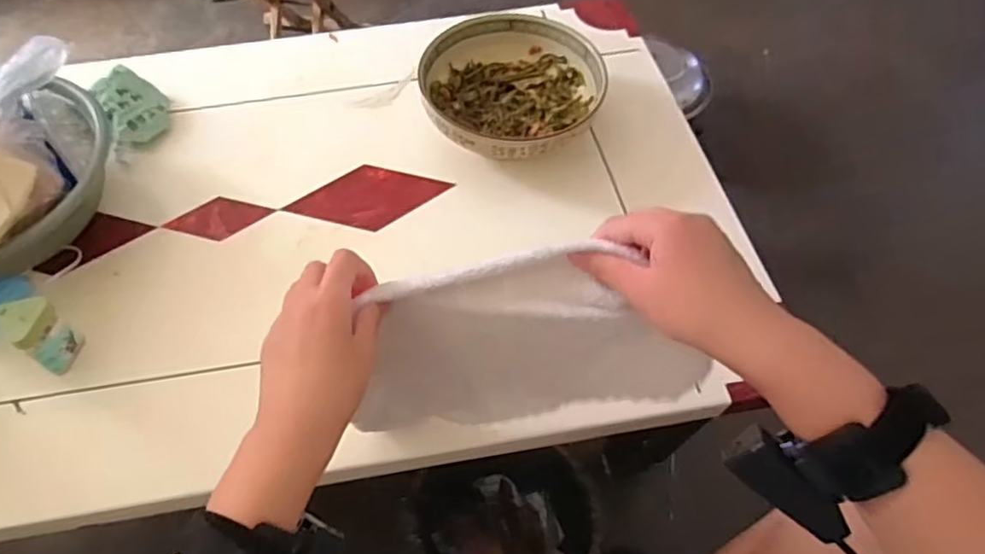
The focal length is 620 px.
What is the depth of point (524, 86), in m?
0.726
